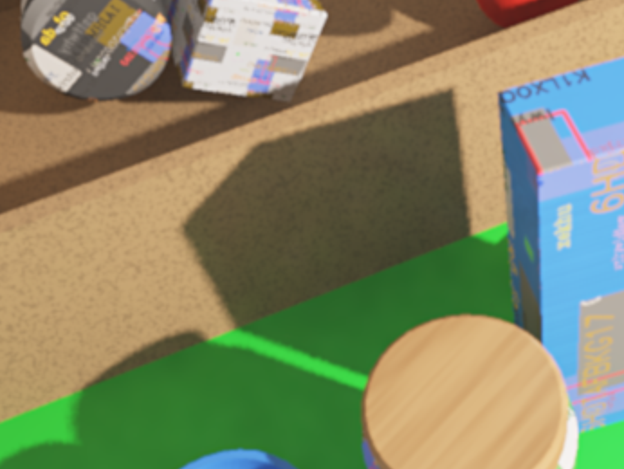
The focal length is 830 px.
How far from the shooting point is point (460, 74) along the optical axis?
1.191ft

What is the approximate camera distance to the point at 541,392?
265 mm

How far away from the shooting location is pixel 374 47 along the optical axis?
0.565 meters

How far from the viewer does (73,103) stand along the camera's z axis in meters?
0.597

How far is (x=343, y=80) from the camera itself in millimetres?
550

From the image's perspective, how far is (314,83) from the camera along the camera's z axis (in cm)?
55.4

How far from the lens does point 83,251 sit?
375 millimetres

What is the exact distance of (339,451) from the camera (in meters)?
0.389

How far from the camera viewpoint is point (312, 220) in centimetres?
40.4
